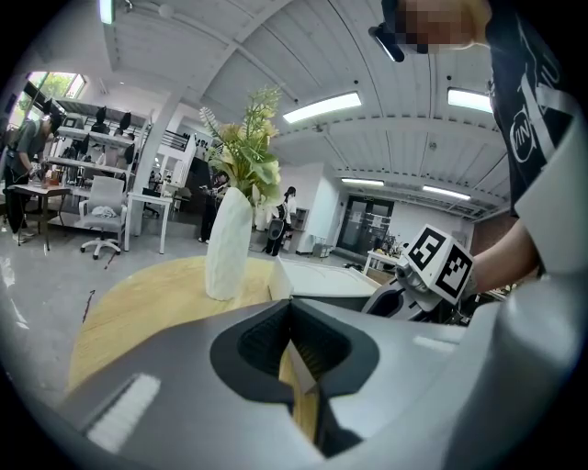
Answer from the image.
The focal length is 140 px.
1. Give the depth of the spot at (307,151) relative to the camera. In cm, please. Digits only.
370.1
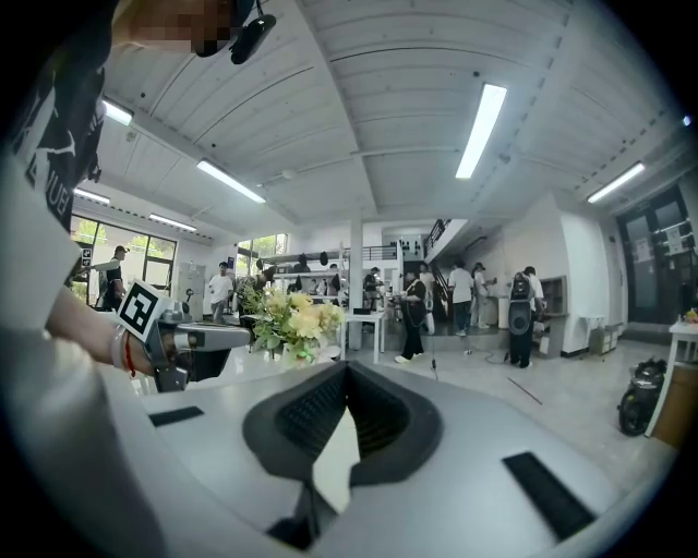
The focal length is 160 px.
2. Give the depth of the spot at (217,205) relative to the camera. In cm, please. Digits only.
293.4
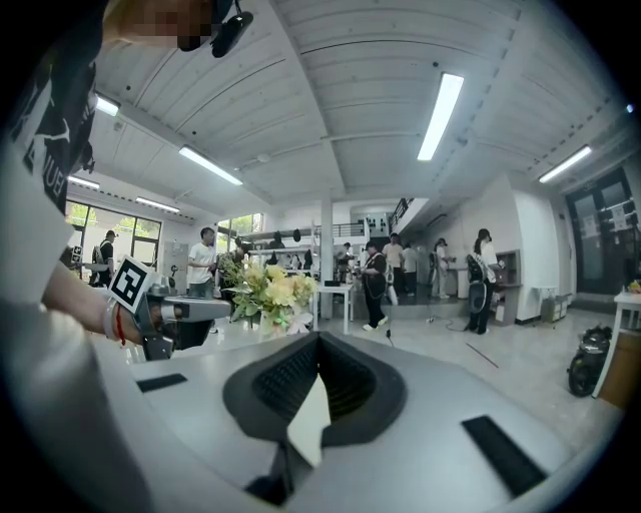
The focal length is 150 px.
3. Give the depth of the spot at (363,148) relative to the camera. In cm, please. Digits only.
211.9
